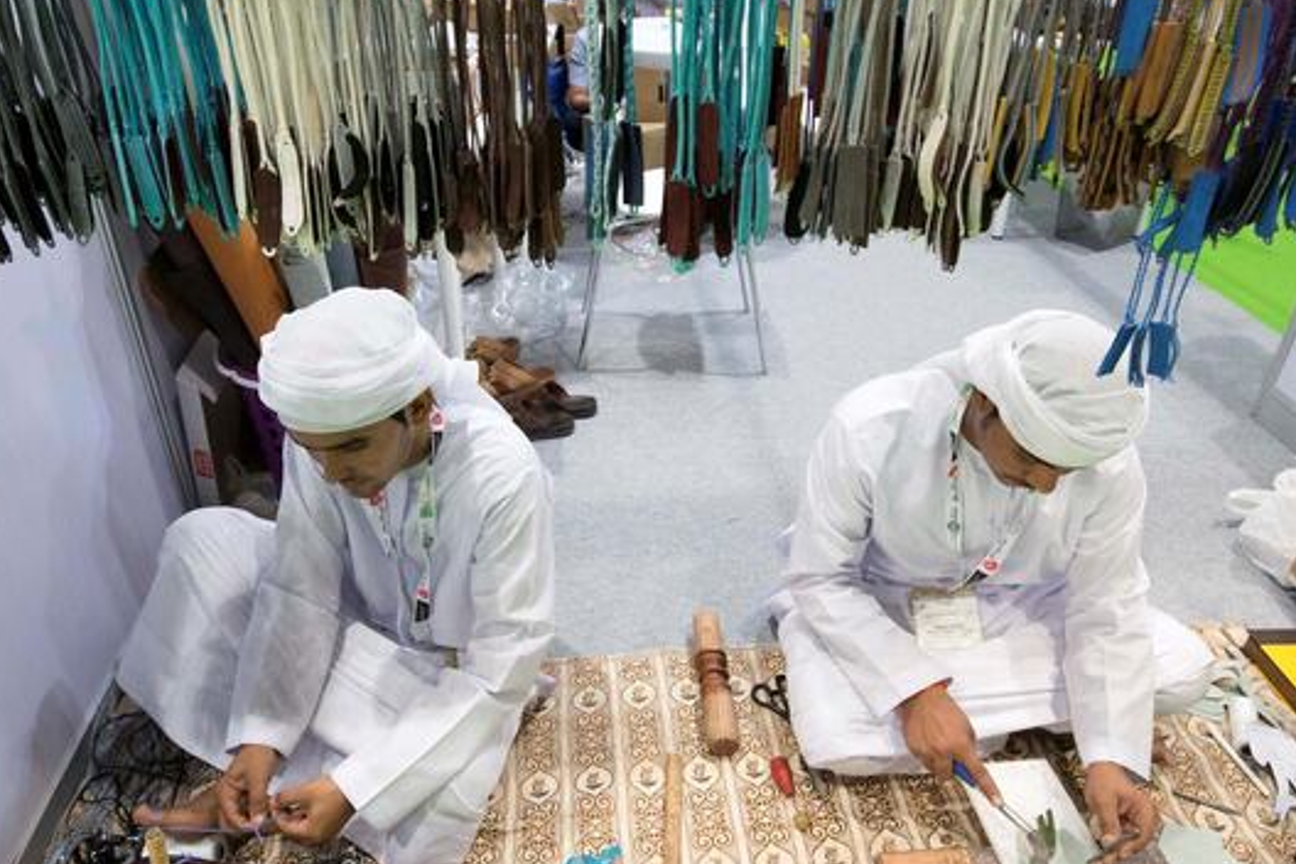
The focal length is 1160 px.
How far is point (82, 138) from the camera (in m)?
0.86
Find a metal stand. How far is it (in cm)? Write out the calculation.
Pixel: (747, 300)
Endpoints: (585, 300), (762, 303)
Size in pixels = √((762 - 585)² + (303 - 300)²) = 177 px
Physical size ≈ 41.9 cm
Depth = focal length × physical size / size in pixels = 1160 × 41.9 / 177 = 274.6 cm
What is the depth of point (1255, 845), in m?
1.48
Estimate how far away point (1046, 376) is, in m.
1.23
